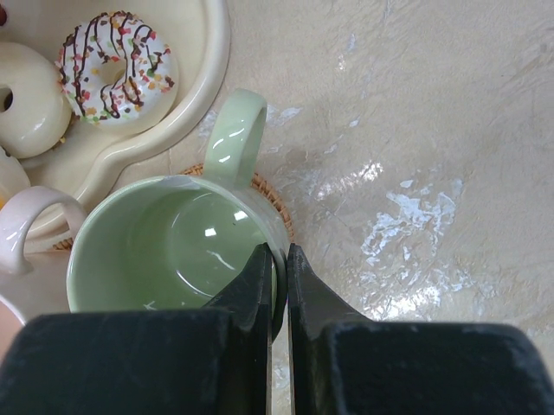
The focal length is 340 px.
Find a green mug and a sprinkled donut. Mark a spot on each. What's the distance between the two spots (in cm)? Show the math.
Green mug: pixel (168, 239), depth ≈ 16.7 cm
Sprinkled donut: pixel (116, 65), depth ≈ 20.1 cm
Offset across the image ≈ 11.0 cm
Depth offset = 20.1 - 16.7 = 3.4 cm
Distance = sqrt(offset across the image^2 + depth offset^2) = sqrt(11.0^2 + 3.4^2) = 11.5 cm
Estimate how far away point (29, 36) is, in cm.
20.9
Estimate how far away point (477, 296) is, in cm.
22.5
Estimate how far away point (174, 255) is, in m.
0.169
